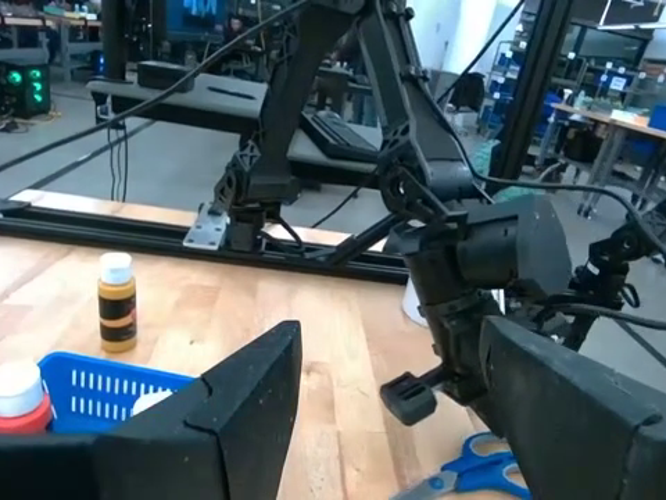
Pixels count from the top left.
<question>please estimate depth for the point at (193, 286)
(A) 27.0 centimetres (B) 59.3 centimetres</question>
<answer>B</answer>
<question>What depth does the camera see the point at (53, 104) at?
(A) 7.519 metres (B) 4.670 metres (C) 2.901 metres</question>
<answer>B</answer>
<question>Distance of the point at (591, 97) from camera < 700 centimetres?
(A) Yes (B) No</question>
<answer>A</answer>
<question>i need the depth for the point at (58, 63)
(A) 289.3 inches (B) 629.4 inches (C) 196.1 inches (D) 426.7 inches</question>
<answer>C</answer>
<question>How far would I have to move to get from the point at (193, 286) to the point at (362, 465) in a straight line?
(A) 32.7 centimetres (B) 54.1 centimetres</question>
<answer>A</answer>
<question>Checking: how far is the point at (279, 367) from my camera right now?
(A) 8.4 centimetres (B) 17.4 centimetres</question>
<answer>A</answer>
